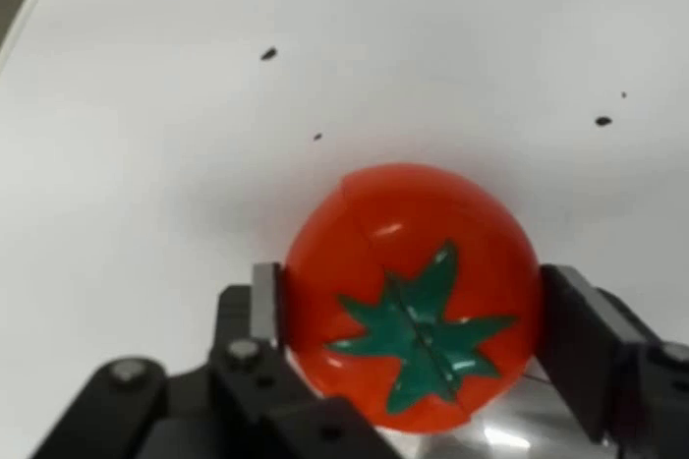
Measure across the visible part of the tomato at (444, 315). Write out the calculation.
Physical size ≈ 5.6 cm
Edges: (301, 229), (526, 365)
Size in the image = √((526 - 301)² + (365 - 229)²) = 263 px
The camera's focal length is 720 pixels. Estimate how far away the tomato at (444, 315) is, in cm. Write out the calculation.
Depth = focal length × physical size / size in the image = 720 × 5.6 / 263 = 15.3 cm
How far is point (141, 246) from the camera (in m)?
0.189
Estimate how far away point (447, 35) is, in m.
0.170
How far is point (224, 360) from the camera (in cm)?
12.2
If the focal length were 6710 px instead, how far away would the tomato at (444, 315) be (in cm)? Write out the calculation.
Depth = focal length × physical size / size in the image = 6710 × 5.6 / 263 = 142.9 cm
